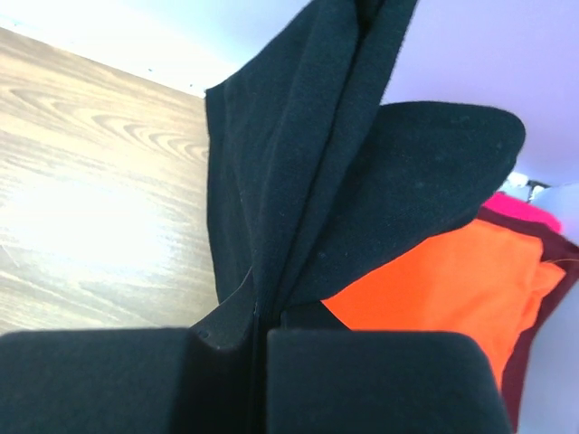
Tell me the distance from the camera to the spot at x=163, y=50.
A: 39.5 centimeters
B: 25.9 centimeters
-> A: 39.5 centimeters
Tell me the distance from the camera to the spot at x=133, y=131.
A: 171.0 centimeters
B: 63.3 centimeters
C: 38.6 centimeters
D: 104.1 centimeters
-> C: 38.6 centimeters
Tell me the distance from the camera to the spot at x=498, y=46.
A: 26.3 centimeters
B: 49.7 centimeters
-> A: 26.3 centimeters
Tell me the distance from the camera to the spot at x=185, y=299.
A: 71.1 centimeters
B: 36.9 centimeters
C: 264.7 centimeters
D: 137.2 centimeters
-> B: 36.9 centimeters
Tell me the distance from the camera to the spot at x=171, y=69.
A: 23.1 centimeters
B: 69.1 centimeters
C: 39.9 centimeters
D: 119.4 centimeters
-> C: 39.9 centimeters
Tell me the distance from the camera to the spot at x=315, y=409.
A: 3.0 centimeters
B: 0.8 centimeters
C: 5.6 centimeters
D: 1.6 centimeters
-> A: 3.0 centimeters
